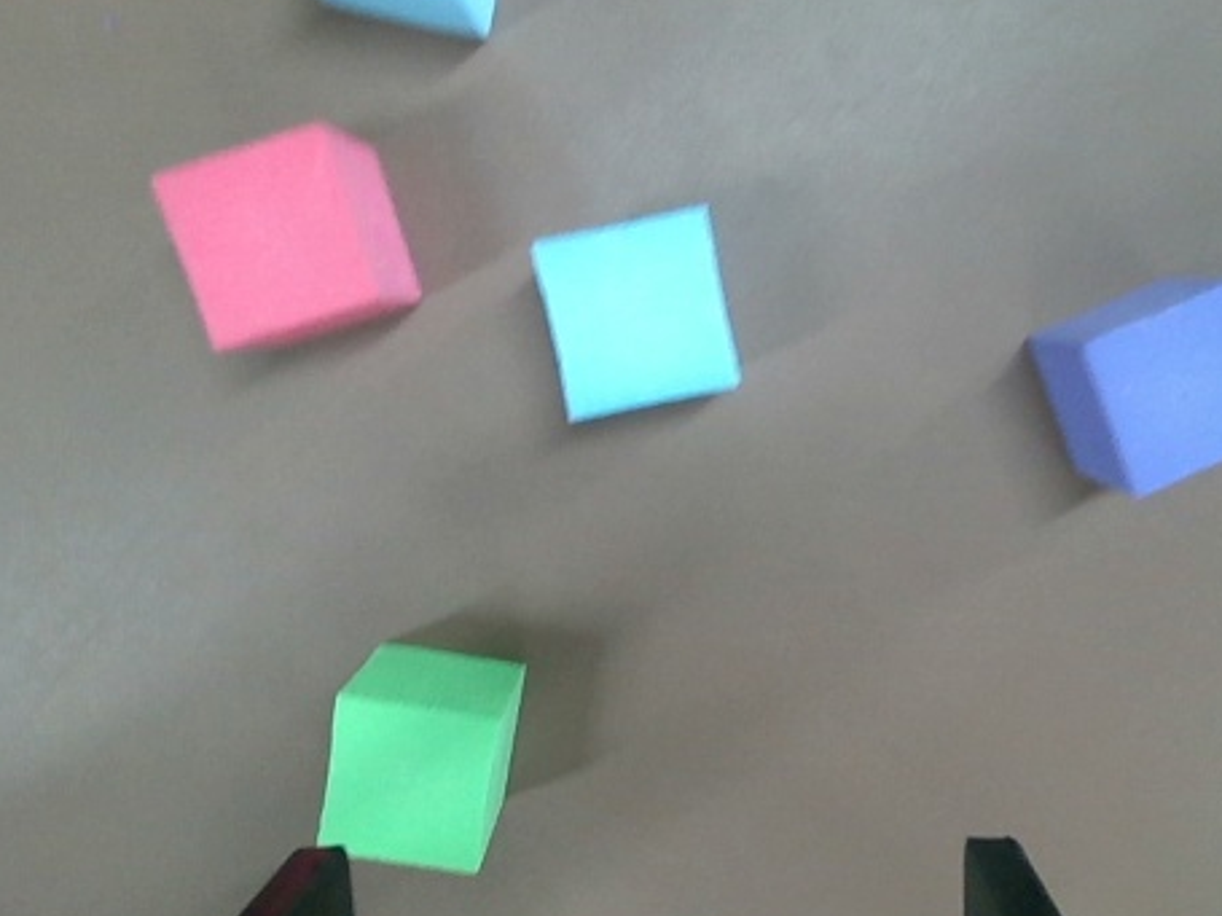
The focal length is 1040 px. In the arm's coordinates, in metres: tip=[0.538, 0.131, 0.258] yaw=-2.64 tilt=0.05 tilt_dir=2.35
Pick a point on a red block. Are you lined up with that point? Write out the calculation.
Red block: pixel (286, 235)
Where the gripper would land: (686, 522)
Offset right in the image ≈ -0.129 m
Offset up in the image ≈ 0.112 m
Image right, in the arm's axes = (cos(yaw), sin(yaw)) = (cos(-2.64), sin(-2.64)) = (-0.877, -0.481)
Image up, in the arm's axes = (-sin(yaw), cos(yaw)) = (0.481, -0.877)
Move = offset right · image right + offset up · image up = -0.129 · (-0.877, -0.481) + 0.112 · (0.481, -0.877) = (0.167, -0.036) m
Target = tip + move = (0.538, 0.131) + (0.167, -0.036) = (0.705, 0.095) m
Distance to move = √(0.167² + (-0.036)²) = 0.171 m
Lined up (within 0.02 m)? 0.171 ≥ 0.02, so no
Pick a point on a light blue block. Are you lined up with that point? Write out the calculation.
Light blue block: pixel (637, 310)
Where the gripper would land: (686, 522)
Offset right in the image ≈ -0.015 m
Offset up in the image ≈ 0.086 m
Image right, in the arm's axes = (cos(yaw), sin(yaw)) = (cos(-2.64), sin(-2.64)) = (-0.877, -0.481)
Image up, in the arm's axes = (-sin(yaw), cos(yaw)) = (0.481, -0.877)
Move = offset right · image right + offset up · image up = -0.015 · (-0.877, -0.481) + 0.086 · (0.481, -0.877) = (0.055, -0.068) m
Target = tip + move = (0.538, 0.131) + (0.055, -0.068) = (0.593, 0.063) m
Distance to move = √(0.055² + (-0.068)²) = 0.087 m
Lined up (within 0.02 m)? 0.087 ≥ 0.02, so no
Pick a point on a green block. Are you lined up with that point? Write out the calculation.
Green block: pixel (423, 753)
Where the gripper would land: (686, 522)
Offset right in the image ≈ -0.096 m
Offset up in the image ≈ -0.071 m
Image right, in the arm's axes = (cos(yaw), sin(yaw)) = (cos(-2.64), sin(-2.64)) = (-0.877, -0.481)
Image up, in the arm's axes = (-sin(yaw), cos(yaw)) = (0.481, -0.877)
Move = offset right · image right + offset up · image up = -0.096 · (-0.877, -0.481) + (-0.071) · (0.481, -0.877) = (0.050, 0.108) m
Target = tip + move = (0.538, 0.131) + (0.050, 0.108) = (0.588, 0.239) m
Distance to move = √(0.050² + 0.108²) = 0.119 m
Lined up (within 0.02 m)? 0.119 ≥ 0.02, so no
